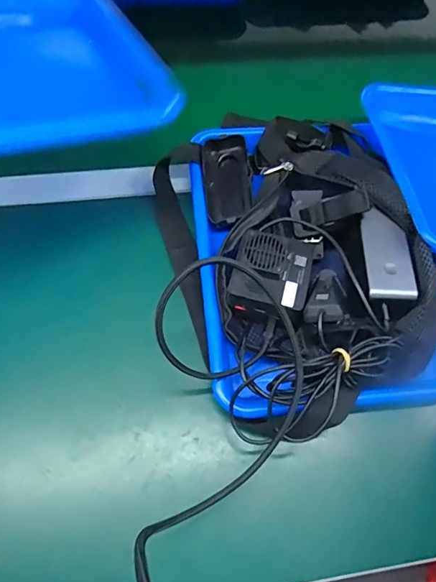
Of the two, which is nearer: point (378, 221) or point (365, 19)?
point (378, 221)

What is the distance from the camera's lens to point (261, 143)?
1.664 feet

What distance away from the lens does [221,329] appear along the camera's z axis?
1.360 ft

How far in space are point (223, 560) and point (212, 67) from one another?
0.636 meters

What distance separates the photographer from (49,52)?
465 mm

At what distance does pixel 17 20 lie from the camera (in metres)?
0.448

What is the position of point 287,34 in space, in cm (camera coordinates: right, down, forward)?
(12.3, -45.1, 76.7)

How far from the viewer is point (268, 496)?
38.8 cm

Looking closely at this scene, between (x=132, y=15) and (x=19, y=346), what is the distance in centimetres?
55.5

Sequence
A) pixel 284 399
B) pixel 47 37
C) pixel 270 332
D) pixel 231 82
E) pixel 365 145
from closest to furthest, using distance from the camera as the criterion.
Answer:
pixel 284 399 → pixel 270 332 → pixel 47 37 → pixel 365 145 → pixel 231 82

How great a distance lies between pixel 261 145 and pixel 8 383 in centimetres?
37.1

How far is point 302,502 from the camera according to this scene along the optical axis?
1.269ft

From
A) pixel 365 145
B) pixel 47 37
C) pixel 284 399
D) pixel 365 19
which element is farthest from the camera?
pixel 365 19

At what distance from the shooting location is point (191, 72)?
2.143 feet

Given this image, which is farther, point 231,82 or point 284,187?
point 231,82

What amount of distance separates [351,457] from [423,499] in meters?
0.069

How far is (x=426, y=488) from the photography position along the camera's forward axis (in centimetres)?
39.2

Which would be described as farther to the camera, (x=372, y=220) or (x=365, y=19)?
(x=365, y=19)

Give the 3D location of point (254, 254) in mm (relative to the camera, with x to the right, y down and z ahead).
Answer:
(34, -34, 405)

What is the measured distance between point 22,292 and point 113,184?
0.165 m

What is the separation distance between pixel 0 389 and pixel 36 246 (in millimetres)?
161

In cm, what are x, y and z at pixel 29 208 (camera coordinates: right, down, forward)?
(-21.7, -9.6, 50.5)

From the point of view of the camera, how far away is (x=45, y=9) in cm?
45.1
